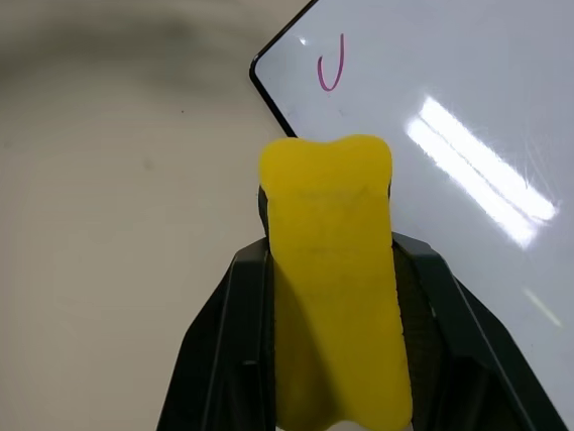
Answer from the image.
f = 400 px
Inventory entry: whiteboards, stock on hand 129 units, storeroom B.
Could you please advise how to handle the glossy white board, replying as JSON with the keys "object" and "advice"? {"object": "glossy white board", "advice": "Hold it by its dark edges and avoid scratching the shiny surface."}
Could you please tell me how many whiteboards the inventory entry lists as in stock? 129 units
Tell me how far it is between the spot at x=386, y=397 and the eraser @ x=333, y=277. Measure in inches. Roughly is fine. 1 inch
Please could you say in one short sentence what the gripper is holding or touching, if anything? The gripper is holding a yellow block that looks like an eraser.
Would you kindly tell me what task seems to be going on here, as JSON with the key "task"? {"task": "probably wiping the reddish mark off the whiteboard"}
